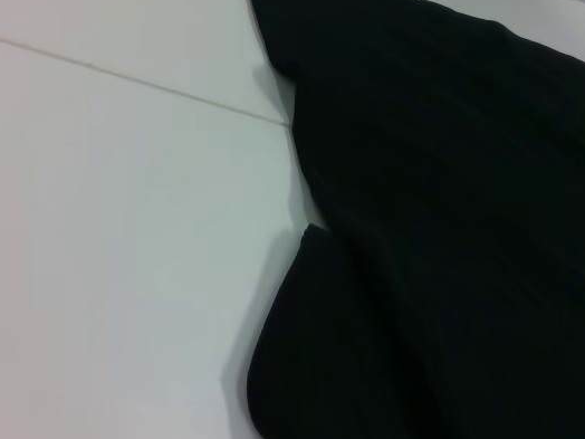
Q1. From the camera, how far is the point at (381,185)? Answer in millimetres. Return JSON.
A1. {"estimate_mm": 363}

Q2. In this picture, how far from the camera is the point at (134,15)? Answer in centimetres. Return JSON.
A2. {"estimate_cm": 40.3}

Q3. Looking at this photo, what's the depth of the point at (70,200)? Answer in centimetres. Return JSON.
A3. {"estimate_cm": 26.8}

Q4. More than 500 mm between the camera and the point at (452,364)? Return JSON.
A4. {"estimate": false}

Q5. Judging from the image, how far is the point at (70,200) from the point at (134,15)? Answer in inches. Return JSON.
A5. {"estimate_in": 6.9}

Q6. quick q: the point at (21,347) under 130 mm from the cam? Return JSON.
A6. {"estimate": false}

